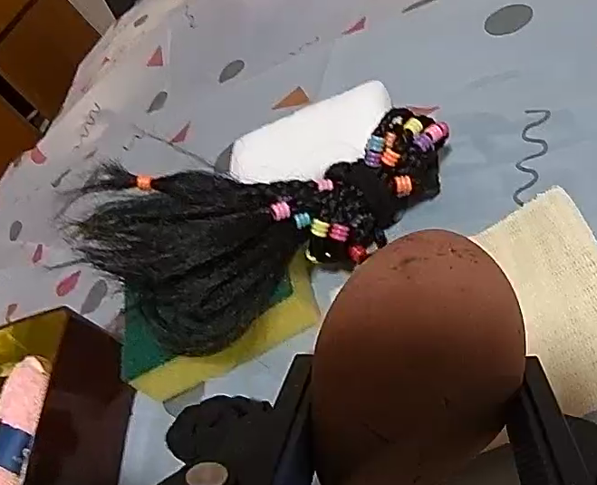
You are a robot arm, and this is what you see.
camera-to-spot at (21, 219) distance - 63 cm.
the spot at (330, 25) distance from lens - 45 cm.
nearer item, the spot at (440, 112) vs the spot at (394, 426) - The spot at (394, 426).
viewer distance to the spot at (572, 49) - 25 cm.
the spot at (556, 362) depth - 17 cm.
